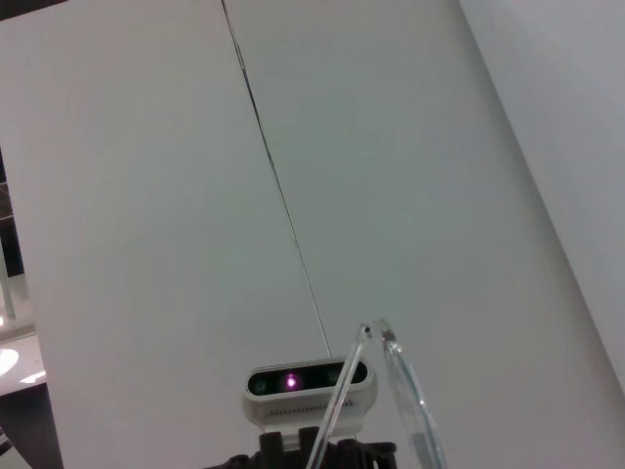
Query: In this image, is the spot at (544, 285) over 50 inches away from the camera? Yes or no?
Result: no
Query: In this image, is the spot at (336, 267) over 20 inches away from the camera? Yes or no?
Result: yes
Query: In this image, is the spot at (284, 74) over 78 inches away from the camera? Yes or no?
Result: no
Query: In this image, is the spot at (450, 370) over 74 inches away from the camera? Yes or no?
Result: no
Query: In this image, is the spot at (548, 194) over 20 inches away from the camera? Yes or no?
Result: yes
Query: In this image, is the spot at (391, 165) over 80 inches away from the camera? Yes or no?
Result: no
